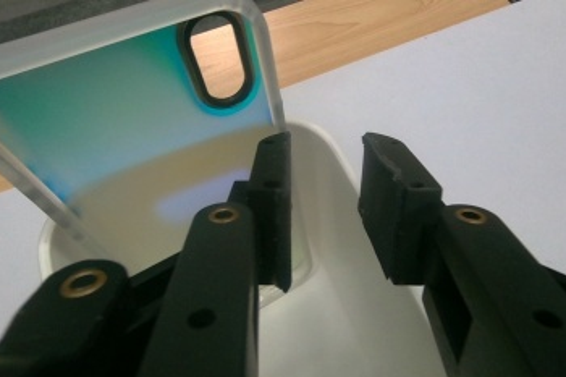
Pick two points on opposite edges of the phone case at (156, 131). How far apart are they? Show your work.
Physical span ≈ 7.8 cm
Endpoints: (5, 176), (278, 96)
Span in the image = √((278 − 5)² + (176 − 96)²) = 284 px
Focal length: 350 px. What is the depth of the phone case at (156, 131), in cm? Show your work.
Depth = focal length × physical span / span in the image = 350 × 7.8 / 284 = 9.6 cm
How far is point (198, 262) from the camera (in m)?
0.066
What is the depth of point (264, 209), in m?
0.083
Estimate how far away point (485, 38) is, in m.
0.280
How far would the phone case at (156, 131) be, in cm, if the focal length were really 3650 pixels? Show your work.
Depth = focal length × physical span / span in the image = 3650 × 7.8 / 284 = 100.2 cm
